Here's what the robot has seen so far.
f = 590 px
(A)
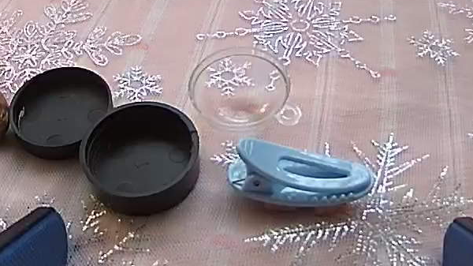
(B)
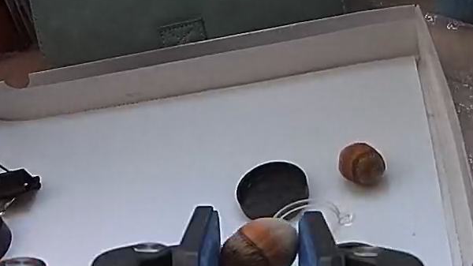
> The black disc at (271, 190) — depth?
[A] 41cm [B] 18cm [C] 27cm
[C] 27cm
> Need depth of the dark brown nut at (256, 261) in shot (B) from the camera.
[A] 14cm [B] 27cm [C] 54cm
[A] 14cm
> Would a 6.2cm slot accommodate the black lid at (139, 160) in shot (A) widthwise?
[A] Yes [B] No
[A] Yes
